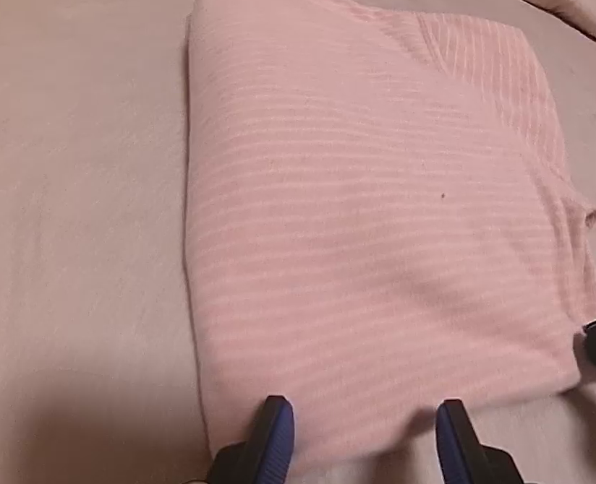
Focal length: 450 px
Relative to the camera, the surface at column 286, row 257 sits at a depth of 4.2 inches.
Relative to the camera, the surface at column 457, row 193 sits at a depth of 5.2 inches.
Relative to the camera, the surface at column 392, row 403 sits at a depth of 3.9 inches.
